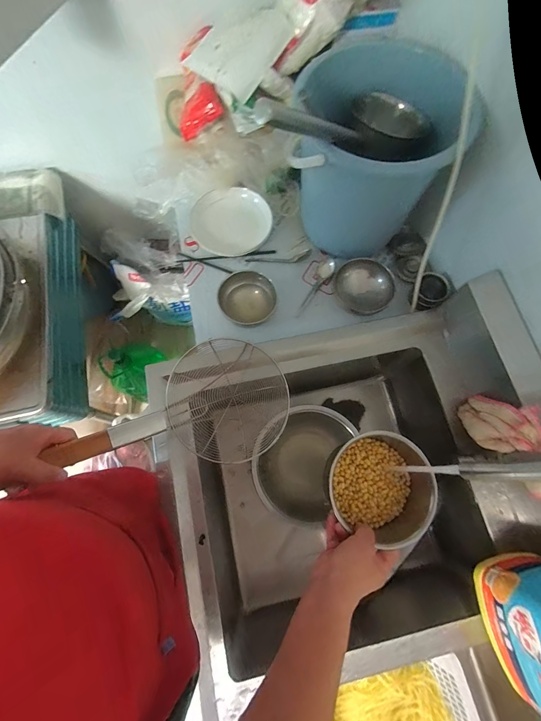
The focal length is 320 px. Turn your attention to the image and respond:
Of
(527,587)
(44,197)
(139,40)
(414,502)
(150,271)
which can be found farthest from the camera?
(150,271)

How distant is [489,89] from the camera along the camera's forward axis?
1.711 feet

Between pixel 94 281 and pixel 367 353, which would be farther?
pixel 94 281

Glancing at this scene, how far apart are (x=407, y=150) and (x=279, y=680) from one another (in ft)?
2.769

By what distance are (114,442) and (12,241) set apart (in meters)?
0.890

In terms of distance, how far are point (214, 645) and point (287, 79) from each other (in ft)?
3.851

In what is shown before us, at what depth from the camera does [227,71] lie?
712 millimetres

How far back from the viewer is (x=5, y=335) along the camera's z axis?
76.7cm

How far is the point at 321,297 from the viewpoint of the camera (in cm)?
78.3

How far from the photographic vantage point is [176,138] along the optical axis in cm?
81.2

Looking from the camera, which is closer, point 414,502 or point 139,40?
point 414,502

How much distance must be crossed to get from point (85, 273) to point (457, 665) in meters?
1.692

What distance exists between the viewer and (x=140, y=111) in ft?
3.543

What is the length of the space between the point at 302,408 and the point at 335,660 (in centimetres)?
51.9

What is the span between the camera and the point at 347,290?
736 millimetres

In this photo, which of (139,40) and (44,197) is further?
(44,197)

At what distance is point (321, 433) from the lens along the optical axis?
825mm

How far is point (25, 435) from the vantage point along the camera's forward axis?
432mm

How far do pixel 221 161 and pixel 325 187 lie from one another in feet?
0.971

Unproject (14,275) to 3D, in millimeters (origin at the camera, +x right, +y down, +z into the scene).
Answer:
(-658, -217, 811)

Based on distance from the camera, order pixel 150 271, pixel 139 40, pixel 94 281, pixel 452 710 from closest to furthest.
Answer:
pixel 452 710 → pixel 139 40 → pixel 150 271 → pixel 94 281

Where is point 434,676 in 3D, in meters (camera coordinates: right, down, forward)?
(0.358, 0.690, 0.688)

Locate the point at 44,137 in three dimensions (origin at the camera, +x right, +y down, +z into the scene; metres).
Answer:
(-0.755, -0.745, 1.054)
